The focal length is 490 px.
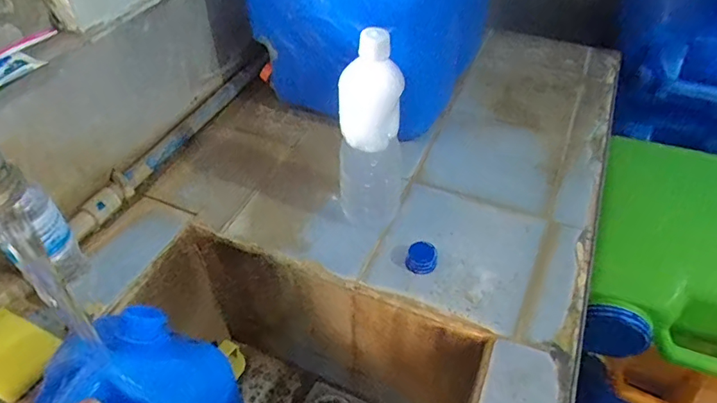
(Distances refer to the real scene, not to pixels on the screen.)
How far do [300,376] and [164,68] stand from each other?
530mm

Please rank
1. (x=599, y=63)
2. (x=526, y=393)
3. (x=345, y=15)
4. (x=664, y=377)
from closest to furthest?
(x=526, y=393) → (x=345, y=15) → (x=664, y=377) → (x=599, y=63)

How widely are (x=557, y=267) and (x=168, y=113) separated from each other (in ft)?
1.981

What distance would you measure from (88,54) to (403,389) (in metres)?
0.618

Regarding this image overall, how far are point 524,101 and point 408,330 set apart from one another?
0.443 m

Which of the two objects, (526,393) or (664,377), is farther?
(664,377)

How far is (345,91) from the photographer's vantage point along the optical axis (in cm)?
54.3

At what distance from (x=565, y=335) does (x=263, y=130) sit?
1.801ft

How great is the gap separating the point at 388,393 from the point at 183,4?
668 mm

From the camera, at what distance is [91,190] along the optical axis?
2.168 feet

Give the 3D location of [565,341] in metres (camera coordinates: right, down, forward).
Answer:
(0.230, 0.156, 0.546)

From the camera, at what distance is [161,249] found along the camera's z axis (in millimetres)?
656

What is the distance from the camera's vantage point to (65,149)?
0.618m

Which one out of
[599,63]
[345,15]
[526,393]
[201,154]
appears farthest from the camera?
[599,63]

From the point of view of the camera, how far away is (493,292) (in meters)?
0.599

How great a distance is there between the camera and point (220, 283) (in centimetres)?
76.4

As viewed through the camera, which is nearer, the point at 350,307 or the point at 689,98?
the point at 350,307

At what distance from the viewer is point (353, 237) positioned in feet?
2.266

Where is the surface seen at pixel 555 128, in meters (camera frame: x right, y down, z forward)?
(0.333, -0.124, 0.831)

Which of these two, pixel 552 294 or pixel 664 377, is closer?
pixel 552 294

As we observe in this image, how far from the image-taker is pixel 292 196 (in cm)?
72.7

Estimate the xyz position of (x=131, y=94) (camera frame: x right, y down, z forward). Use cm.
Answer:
(-32.2, -15.2, 69.7)

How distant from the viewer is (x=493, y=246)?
2.063 feet
